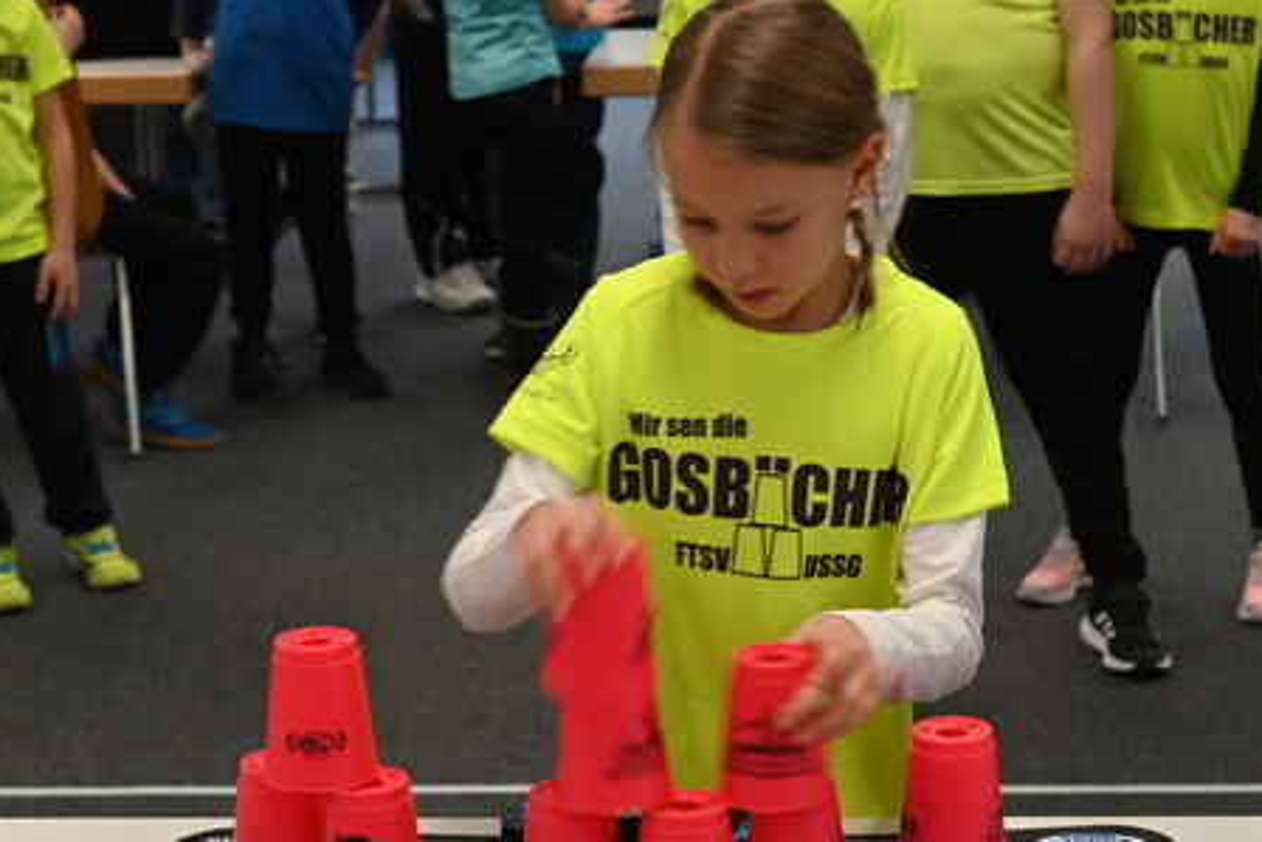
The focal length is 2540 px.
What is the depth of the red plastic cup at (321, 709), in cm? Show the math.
Edge pixels: (321, 626), (321, 794)
Actual span ≈ 9.6 cm
Apparent span = 794 - 626 = 168 px
Distance from the camera = focal length · actual span / apparent span = 2540 · 9.6 / 168 = 145.1 cm
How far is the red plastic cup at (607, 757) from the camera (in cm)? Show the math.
Edge pixels: (623, 705), (623, 816)
Actual span ≈ 5.8 cm
Apparent span = 816 - 705 = 111 px
Distance from the camera = focal length · actual span / apparent span = 2540 · 5.8 / 111 = 132.7 cm
